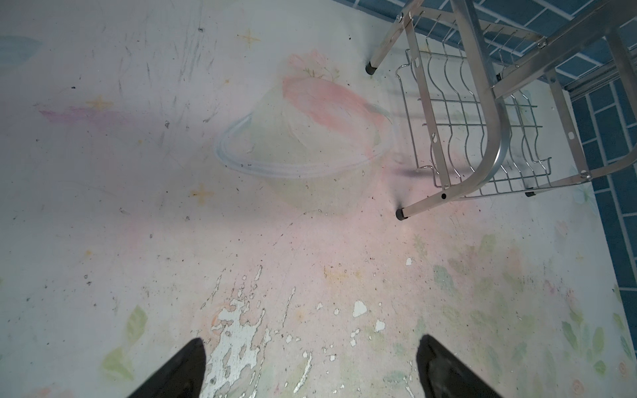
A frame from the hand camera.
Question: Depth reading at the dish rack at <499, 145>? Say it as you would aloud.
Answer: Nineteen centimetres

